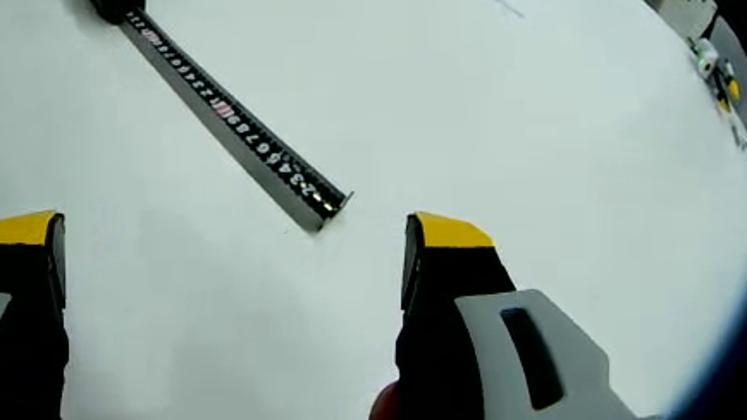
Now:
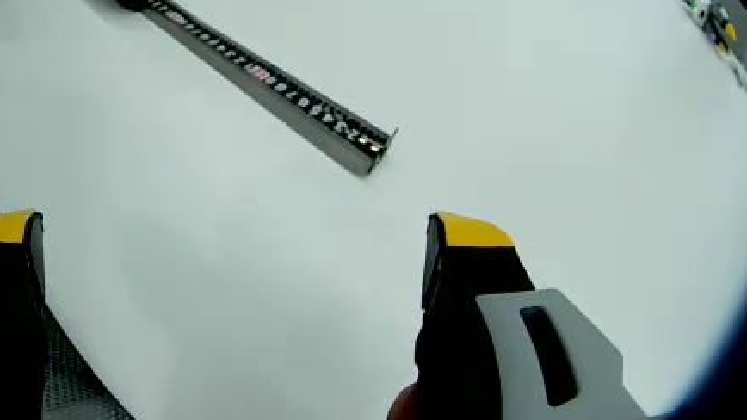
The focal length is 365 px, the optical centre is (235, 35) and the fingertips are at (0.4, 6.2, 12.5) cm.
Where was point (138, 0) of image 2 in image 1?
[117, 14]
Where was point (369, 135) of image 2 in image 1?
[324, 192]
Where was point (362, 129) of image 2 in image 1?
[318, 185]
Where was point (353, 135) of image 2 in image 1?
[308, 190]
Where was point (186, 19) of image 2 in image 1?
[161, 40]
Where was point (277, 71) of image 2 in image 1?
[242, 110]
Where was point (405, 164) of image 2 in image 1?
[359, 224]
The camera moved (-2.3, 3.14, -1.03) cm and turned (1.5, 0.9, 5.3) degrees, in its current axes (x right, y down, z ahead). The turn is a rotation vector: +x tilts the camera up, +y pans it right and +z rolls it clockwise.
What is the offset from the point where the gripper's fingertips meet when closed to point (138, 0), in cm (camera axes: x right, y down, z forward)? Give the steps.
In image 1: (117, 14)
Lens distortion: small
Corrected for the turn = (117, 14) rotated by (-1.5, -0.9, -5.3) degrees = (110, 35)
Disparity in y = 35 − 0 = 35 px
Pixels from centre = 35 − 35 = 0 px
Depth = (focal length × move down − pixels from centre × move ahead) / disparity = (365 × 3.14 − 0 × (-1.03)) / 35 = (1146.1 − 0) / 35 = 1146.1 / 35 = 32.7 cm
Right of the camera ≈ -8.9 cm
Down from the camera ≈ -3.3 cm
Offset = (right, down, depth) − fingertips = (-8.9, -3.3, 32.7) − (0.4, 6.2, 12.5) = (-9.3, -9.5, 20.2) cm
If I closed now, would that point be between the fingertips? no
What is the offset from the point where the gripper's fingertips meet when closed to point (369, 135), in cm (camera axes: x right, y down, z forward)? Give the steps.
In image 1: (324, 192)
Lens distortion: too large to triangulate
Depth by eye ≈ 20.2 cm
Right of the camera ≈ 8.0 cm
Down from the camera ≈ 5.9 cm
Offset = (right, down, depth) − fingertips = (8.0, 5.9, 20.2) − (0.4, 6.2, 12.5) = (7.6, -0.3, 7.7) cm
If I closed now, would that point be between the fingertips? no
